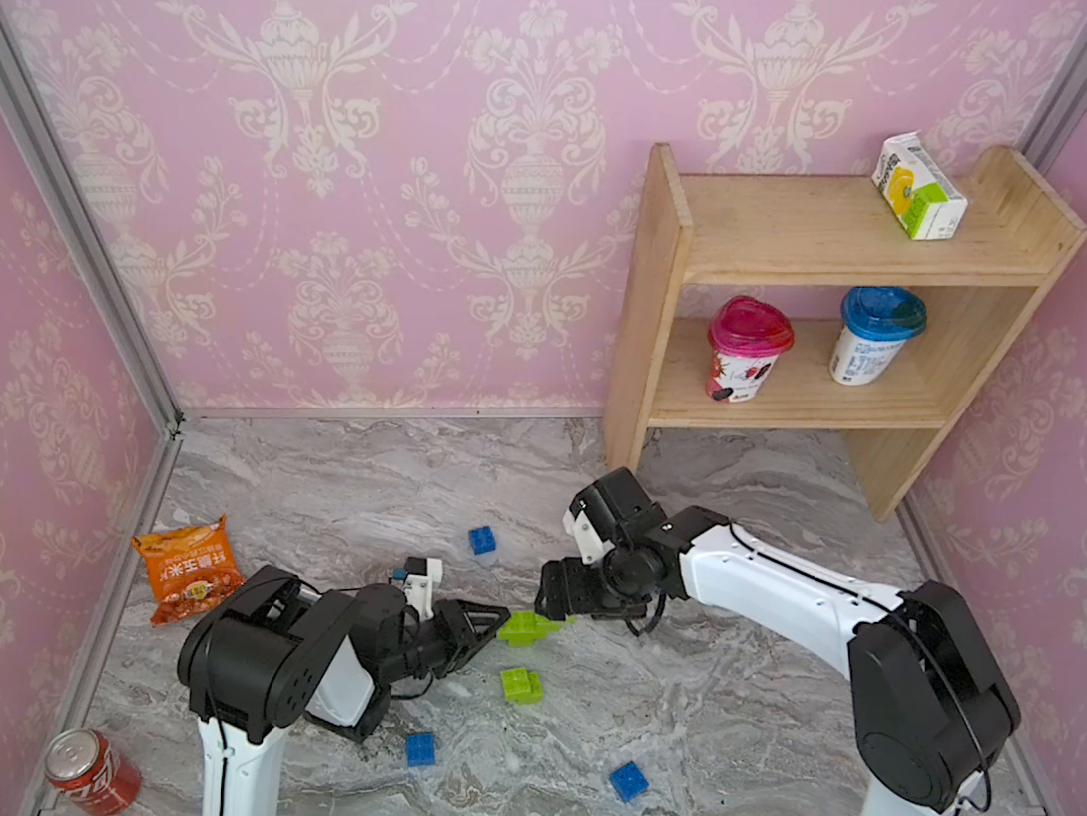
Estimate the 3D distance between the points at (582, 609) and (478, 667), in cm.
19.9
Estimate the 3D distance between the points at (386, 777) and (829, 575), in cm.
55.2
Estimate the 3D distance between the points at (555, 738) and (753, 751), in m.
0.23
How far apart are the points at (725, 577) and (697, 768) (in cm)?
36.0
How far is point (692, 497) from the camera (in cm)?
112.1
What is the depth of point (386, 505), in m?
1.11
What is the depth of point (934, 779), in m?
0.48
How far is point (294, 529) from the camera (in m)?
1.09
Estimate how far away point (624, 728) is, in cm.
89.8
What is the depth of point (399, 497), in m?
1.12
